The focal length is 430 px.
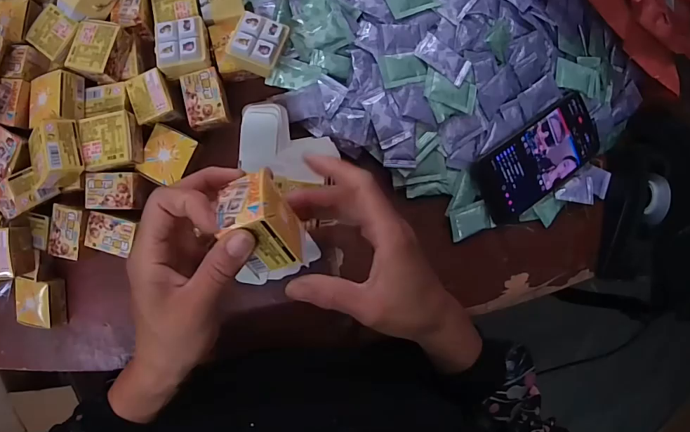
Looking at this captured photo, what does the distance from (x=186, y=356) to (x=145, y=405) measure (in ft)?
0.22

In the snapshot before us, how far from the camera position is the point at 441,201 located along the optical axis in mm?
431

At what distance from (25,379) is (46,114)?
846mm

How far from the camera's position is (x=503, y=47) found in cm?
40.2

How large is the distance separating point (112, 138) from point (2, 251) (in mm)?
145

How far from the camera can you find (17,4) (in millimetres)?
291

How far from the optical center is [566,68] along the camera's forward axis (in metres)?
0.42

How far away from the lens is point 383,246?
0.972 feet

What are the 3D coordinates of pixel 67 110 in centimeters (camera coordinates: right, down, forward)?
(-24.2, -9.2, 31.5)

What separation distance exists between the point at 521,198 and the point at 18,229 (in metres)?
0.51

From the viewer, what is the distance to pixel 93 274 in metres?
0.38

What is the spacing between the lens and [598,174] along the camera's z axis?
1.466ft

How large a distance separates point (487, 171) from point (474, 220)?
0.05 metres

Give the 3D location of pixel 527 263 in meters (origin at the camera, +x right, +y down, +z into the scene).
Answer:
(0.205, 0.055, 0.446)

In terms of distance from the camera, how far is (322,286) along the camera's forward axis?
0.28 meters

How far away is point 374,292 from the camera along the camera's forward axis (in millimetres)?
292

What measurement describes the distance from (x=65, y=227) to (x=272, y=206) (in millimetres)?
225

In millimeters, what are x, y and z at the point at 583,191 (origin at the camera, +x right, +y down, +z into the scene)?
(278, -21, 441)
